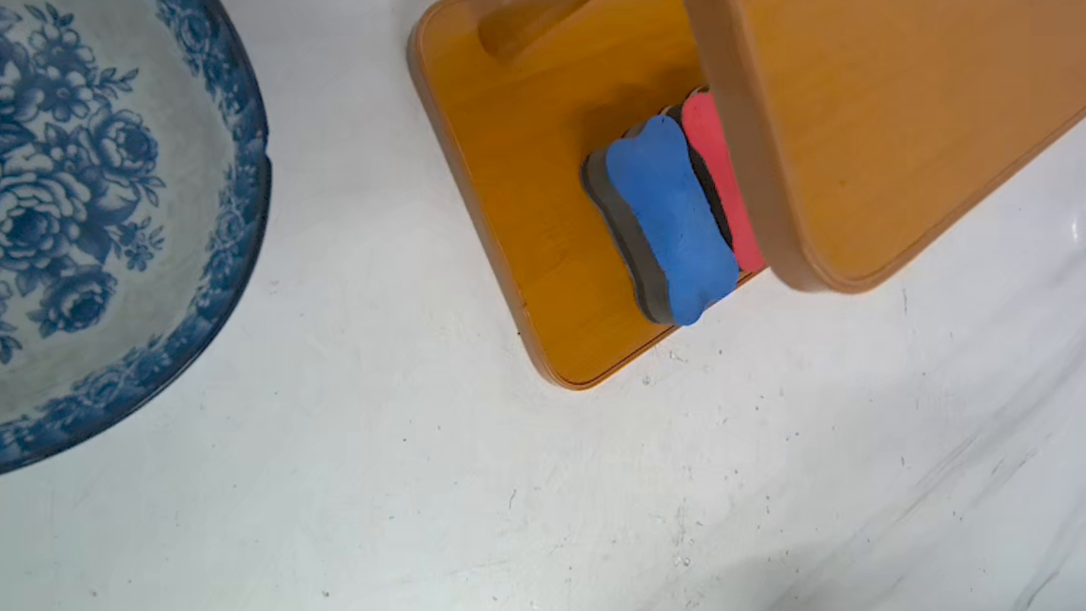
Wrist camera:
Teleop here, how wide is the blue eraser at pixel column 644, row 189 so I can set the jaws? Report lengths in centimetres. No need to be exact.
4 cm.
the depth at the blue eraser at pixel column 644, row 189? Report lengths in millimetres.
228 mm.
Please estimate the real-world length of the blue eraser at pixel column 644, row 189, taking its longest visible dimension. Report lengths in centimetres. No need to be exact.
7 cm.
